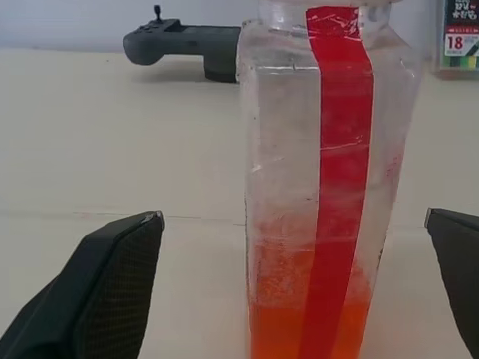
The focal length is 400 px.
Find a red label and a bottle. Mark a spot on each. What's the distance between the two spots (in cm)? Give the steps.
Red label: at (332, 26), depth: about 9.2 cm
Bottle: at (330, 79), depth: about 8.9 cm
Difference across the image: about 1.3 cm
Depth difference = 9.2 - 8.9 = 0.3 cm
Distance = sqrt(difference across the image^2 + depth difference^2) = sqrt(1.3^2 + 0.3^2) = 1.3 cm
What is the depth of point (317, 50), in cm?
9.1
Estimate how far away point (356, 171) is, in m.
0.102
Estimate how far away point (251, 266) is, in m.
0.123
